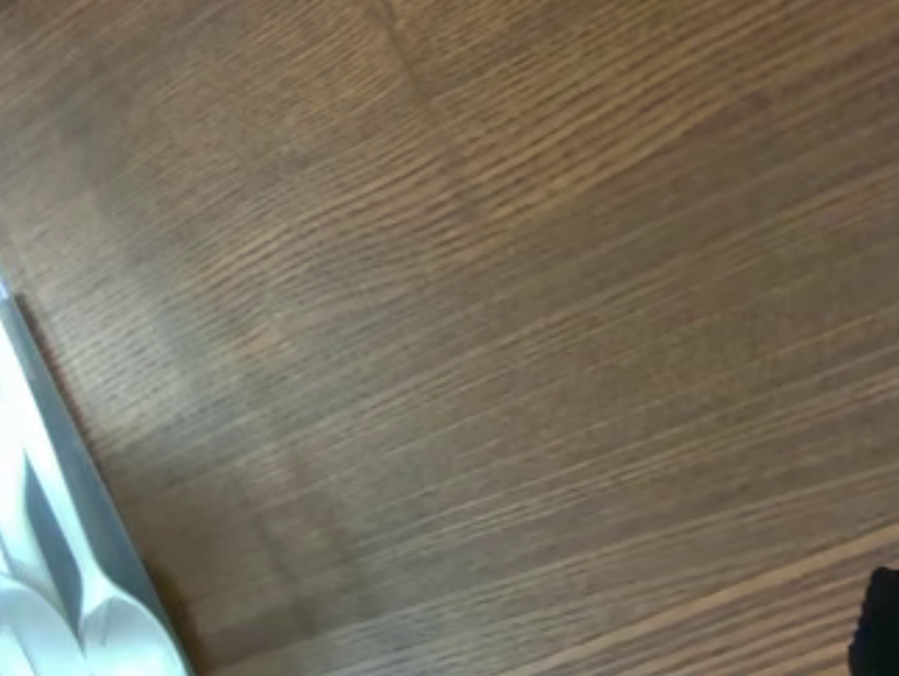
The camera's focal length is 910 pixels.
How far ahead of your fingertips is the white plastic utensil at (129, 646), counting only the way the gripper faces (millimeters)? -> 158
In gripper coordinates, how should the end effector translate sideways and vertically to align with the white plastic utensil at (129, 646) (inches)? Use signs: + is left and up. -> +4.0, -6.9
